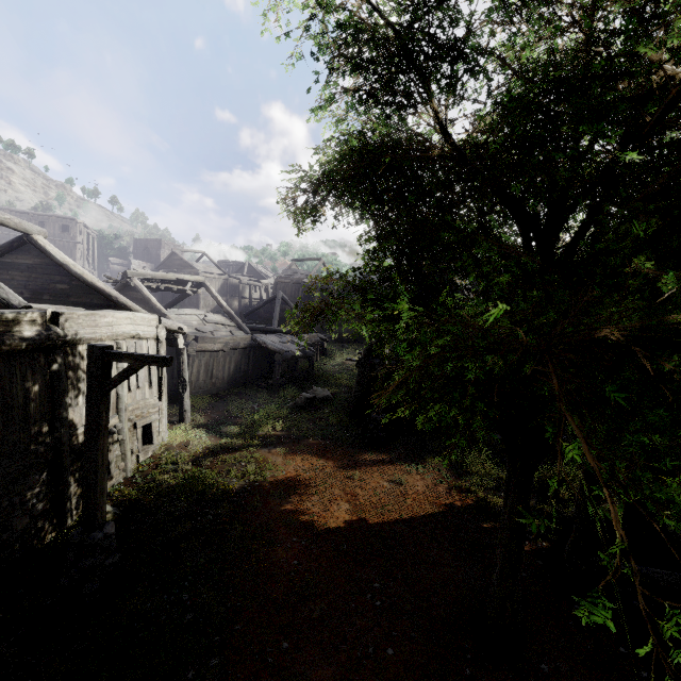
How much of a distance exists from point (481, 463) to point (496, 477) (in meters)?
0.74

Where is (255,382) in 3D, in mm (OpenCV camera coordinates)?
(-5504, 2735, 22156)

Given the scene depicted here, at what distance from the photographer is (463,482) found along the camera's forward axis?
1192 centimetres

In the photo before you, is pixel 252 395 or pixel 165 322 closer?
pixel 165 322

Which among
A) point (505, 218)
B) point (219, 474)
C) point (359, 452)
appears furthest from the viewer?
point (359, 452)

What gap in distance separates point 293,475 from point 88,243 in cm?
5081

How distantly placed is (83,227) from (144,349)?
146ft

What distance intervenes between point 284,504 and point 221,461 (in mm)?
3366

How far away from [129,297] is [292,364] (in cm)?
1208

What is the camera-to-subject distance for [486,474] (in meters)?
12.5

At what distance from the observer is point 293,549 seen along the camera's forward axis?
8242 mm

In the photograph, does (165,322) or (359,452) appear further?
(359,452)

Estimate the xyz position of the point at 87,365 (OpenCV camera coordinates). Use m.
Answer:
(-4.69, 0.46, 6.32)

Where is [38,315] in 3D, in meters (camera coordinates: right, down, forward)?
(-6.51, -0.54, 7.35)

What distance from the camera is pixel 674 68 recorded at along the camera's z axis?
10.4 feet

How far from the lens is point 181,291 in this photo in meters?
21.2

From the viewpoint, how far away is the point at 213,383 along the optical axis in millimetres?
19344

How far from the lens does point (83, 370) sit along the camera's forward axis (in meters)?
8.69

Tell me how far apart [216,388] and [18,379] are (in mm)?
12810

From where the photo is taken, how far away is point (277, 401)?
17.6 meters

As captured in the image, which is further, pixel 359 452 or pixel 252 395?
pixel 252 395

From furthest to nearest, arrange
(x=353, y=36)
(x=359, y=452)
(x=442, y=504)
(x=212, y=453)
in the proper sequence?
(x=359, y=452), (x=212, y=453), (x=442, y=504), (x=353, y=36)

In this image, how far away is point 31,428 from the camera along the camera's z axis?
23.7 feet
